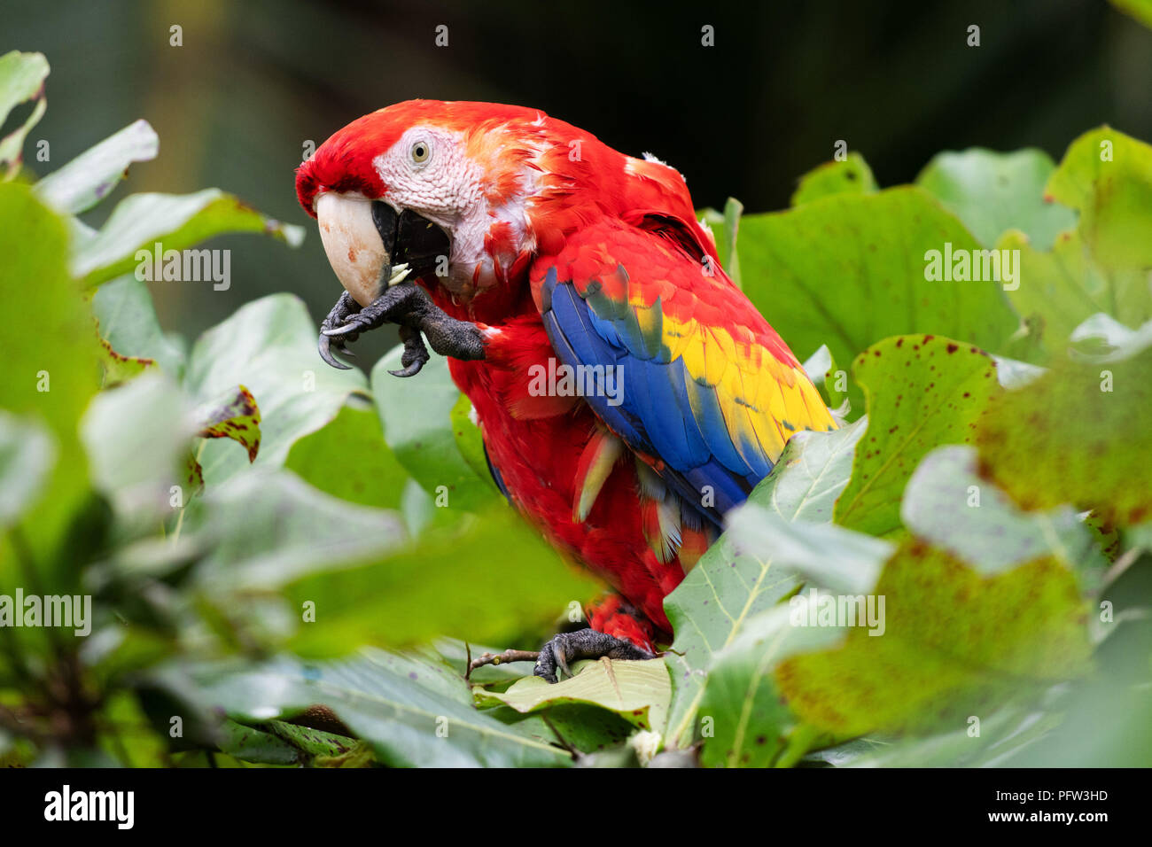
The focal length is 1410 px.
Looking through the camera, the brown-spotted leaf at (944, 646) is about 59.7 centimeters away.
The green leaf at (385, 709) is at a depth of 67.0 centimeters.
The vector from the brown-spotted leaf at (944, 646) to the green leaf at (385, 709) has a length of 26.1 centimeters.
